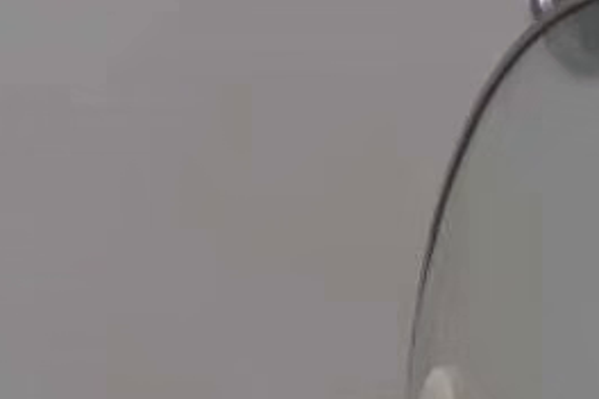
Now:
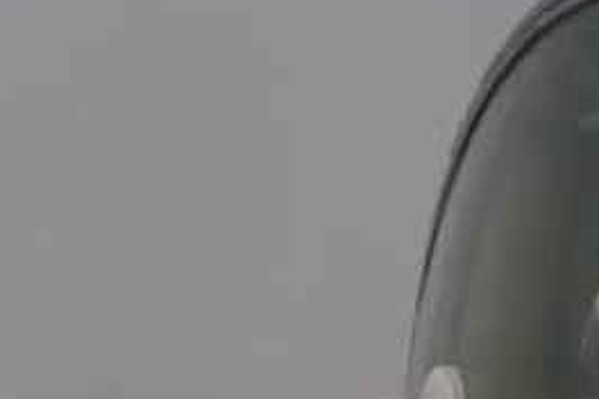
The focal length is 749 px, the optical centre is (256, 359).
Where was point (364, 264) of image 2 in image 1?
out of view
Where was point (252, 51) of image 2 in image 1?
out of view
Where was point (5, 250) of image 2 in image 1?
out of view
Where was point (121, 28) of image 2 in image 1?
out of view
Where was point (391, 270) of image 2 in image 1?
out of view
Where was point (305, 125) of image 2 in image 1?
out of view
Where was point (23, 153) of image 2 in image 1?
out of view
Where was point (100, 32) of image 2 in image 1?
out of view
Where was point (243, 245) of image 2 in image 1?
out of view
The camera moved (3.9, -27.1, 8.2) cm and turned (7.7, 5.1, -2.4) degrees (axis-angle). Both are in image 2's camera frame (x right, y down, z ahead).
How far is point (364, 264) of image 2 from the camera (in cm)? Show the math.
Same point in image 1: out of view, so can't triangulate
Estimated depth: about 50.6 cm
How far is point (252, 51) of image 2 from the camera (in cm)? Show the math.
Same point in image 1: out of view, so can't triangulate
Estimated depth: about 50.3 cm
